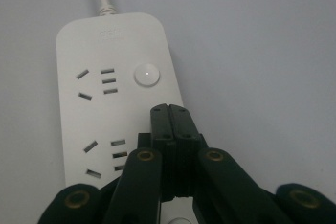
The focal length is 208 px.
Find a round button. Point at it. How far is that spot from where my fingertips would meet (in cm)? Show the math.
Where the fingertips would meet: pixel (161, 125), depth ≈ 11.2 cm
Round button: pixel (146, 75), depth ≈ 11.8 cm
Forward = object depth − fingertip depth = 11.8 − 11.2 = 0.6 cm
Right of the fingertips ≈ -0.8 cm
Down from the fingertips ≈ -2.8 cm
Total distance = √(forward² + right² + down²) = √(0.6² + (-0.8)² + (-2.8)²) = 3.0 cm
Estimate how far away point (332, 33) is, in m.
0.17
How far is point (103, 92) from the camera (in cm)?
11.6
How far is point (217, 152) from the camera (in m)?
0.07
